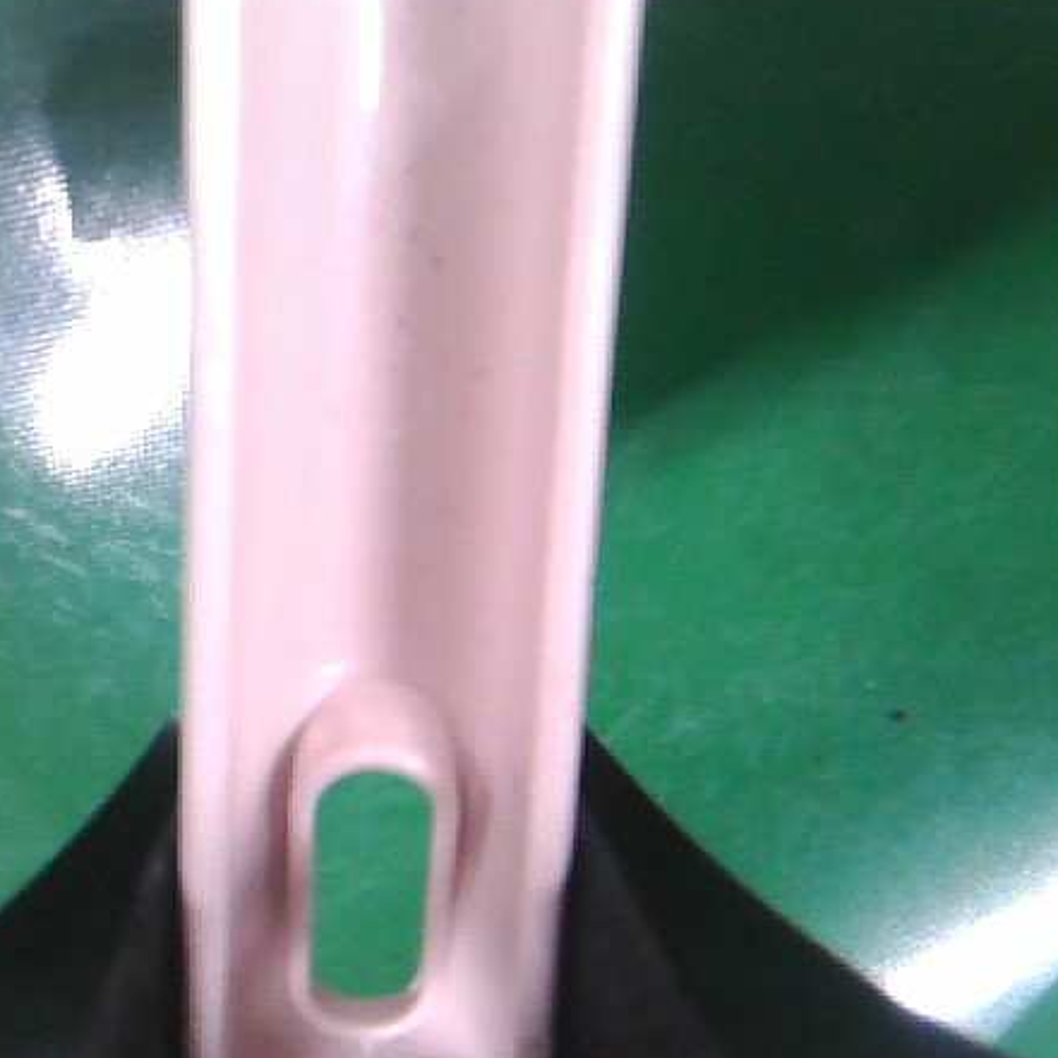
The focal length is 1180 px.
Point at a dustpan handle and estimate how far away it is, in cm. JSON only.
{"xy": [406, 135], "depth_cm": 10.6}
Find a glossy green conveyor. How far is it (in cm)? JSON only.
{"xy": [881, 629], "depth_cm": 18.6}
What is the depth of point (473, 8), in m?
0.103
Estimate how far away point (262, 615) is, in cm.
10.5
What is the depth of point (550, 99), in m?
0.098
